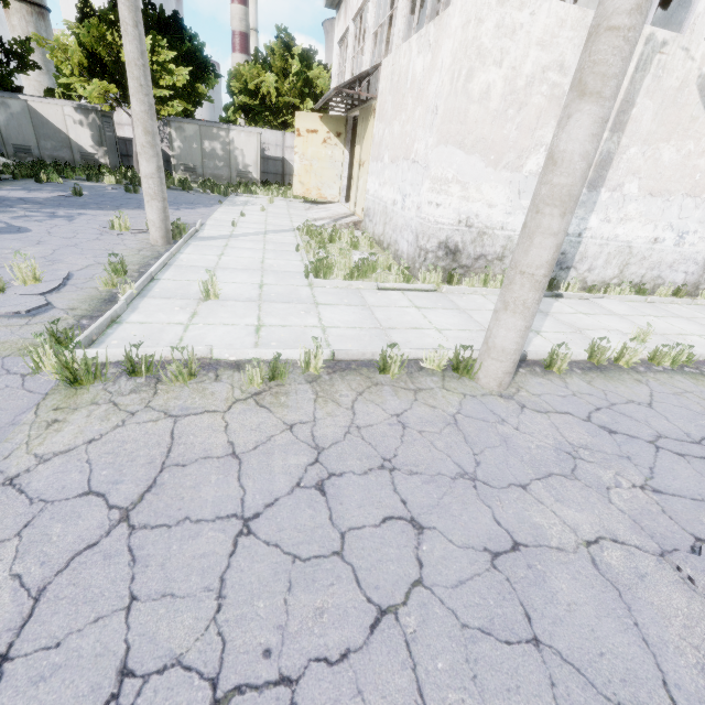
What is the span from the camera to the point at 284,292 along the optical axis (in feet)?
22.6

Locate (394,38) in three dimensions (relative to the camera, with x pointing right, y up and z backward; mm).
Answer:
(1247, 9249, -10367)

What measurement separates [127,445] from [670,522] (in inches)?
186

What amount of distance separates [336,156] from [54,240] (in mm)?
13503

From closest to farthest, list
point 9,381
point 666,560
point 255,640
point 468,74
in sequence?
point 255,640
point 666,560
point 9,381
point 468,74

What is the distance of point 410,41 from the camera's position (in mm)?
9211

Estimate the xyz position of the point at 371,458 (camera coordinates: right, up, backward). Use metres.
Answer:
(0.18, -0.99, -3.27)

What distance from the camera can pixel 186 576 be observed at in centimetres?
220

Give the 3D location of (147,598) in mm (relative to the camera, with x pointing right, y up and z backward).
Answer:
(-1209, -1449, -2074)

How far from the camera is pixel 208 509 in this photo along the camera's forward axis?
262 centimetres

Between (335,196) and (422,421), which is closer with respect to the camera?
(422,421)

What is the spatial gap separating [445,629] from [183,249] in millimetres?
9190

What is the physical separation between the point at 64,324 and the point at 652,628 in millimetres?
6720

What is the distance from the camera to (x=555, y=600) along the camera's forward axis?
2334 millimetres

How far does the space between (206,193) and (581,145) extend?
19.5 m

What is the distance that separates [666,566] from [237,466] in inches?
135

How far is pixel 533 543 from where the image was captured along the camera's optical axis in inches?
106

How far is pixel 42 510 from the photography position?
2471 mm

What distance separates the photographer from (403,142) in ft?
31.6

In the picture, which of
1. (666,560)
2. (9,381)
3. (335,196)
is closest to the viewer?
(666,560)

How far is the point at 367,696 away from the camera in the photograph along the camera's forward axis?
1.81 m

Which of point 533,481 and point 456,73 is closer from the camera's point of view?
point 533,481

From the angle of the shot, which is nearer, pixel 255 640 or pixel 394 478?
pixel 255 640
